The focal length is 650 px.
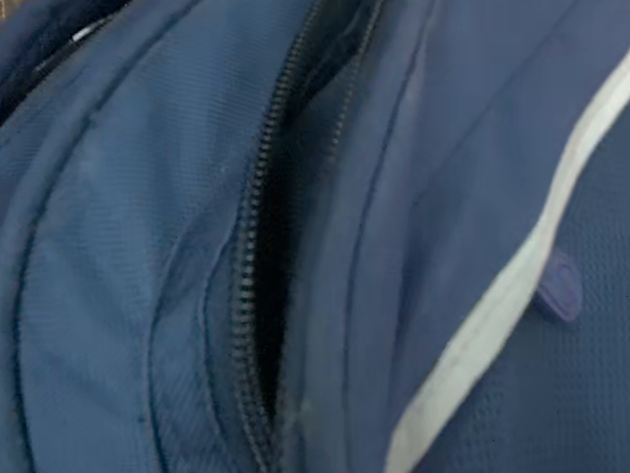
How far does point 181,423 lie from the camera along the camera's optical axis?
11.9 centimetres

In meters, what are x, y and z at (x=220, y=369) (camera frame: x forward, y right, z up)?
(0.118, -0.016, -0.020)

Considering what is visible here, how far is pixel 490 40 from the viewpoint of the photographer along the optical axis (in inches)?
5.77

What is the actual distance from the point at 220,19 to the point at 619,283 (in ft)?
0.376

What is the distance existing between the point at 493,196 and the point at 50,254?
0.295 feet

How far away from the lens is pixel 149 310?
0.408ft

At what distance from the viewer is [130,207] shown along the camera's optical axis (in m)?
0.129

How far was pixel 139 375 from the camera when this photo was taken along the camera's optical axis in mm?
122

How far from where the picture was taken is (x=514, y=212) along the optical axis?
143 millimetres

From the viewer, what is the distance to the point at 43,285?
0.125 m

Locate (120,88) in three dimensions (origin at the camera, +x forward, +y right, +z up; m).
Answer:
(0.134, -0.040, 0.029)

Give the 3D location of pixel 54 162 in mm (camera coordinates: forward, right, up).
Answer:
(129, -51, 14)

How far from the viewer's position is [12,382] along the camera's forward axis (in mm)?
121

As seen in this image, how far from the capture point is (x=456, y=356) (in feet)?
0.427

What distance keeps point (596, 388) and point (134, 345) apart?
104mm
